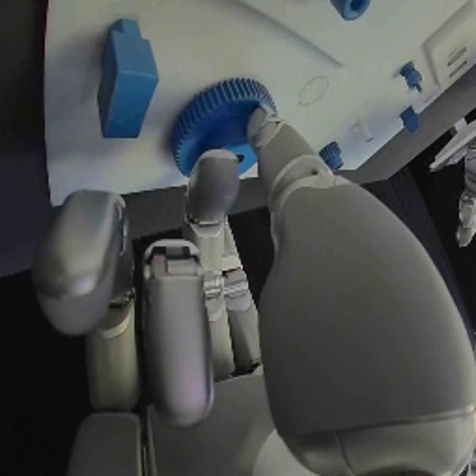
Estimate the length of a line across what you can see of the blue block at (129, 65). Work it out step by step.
True span ≈ 3.0 cm
Opposite edges: (122, 138), (134, 21)
Apparent span = sqrt((134 - 122)^2 + (138 - 21)^2) = 118 px
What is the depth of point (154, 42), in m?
0.074
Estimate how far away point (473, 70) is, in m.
0.258
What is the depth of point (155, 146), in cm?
12.0
